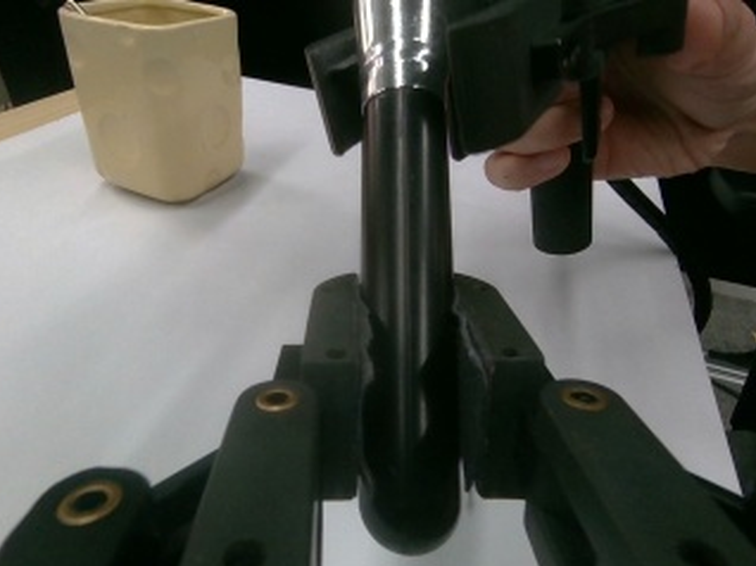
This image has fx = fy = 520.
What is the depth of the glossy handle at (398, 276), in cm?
8.7
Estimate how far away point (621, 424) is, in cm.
6.2
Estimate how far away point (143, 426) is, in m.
0.200
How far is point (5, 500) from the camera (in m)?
0.173
